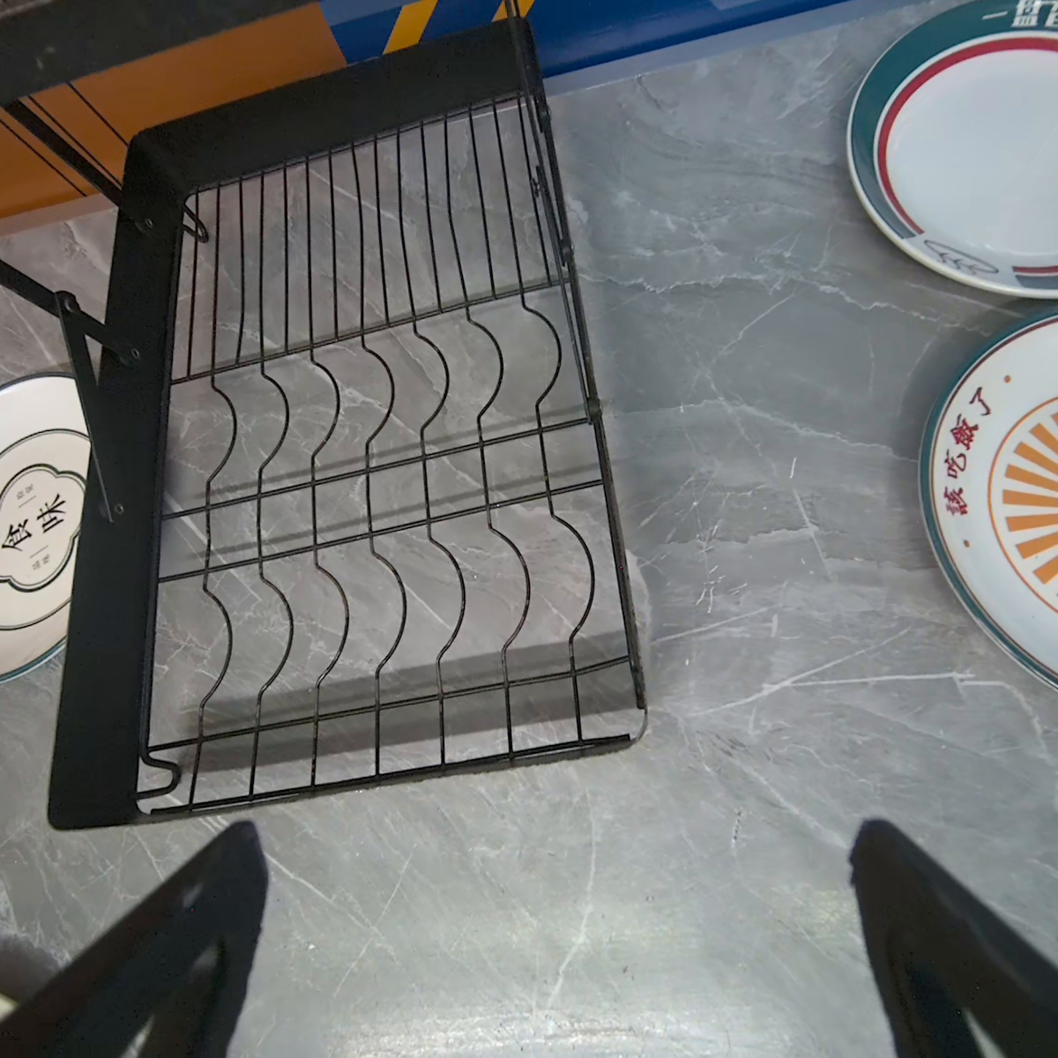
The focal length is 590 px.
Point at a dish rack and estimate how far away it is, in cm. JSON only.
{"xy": [106, 642], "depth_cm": 32.0}
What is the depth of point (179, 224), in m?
0.43
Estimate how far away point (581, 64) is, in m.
0.46
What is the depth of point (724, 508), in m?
0.34
